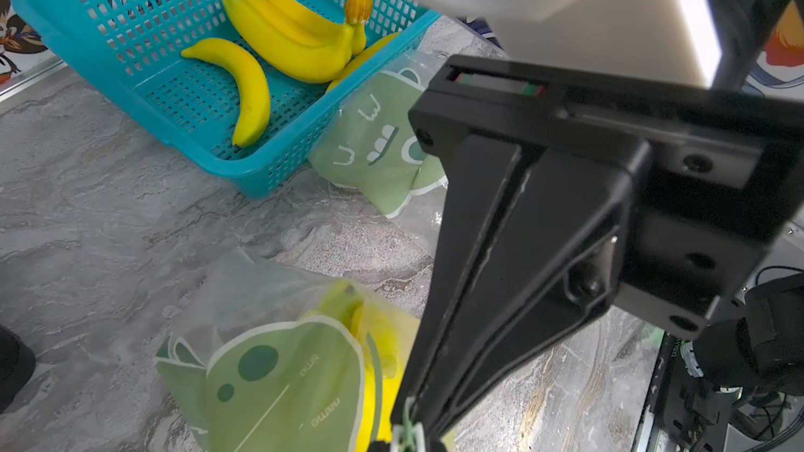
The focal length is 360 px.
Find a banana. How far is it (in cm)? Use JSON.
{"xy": [312, 65], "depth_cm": 41.8}
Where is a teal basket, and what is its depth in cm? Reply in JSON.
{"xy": [115, 11], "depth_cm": 35.3}
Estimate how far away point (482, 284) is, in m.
0.099
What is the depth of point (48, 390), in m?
0.284
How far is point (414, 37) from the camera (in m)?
0.380
